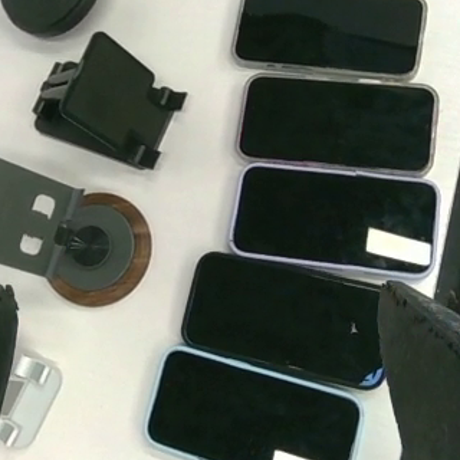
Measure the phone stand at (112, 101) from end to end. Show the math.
Actual size ≈ 10.5 cm
Edge pixels: (50, 72), (166, 127)
Size in the image = √((166 − 50)² + (127 − 72)²) = 128 px
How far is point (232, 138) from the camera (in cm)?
50.7
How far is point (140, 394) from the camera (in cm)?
47.3
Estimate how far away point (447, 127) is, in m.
0.47
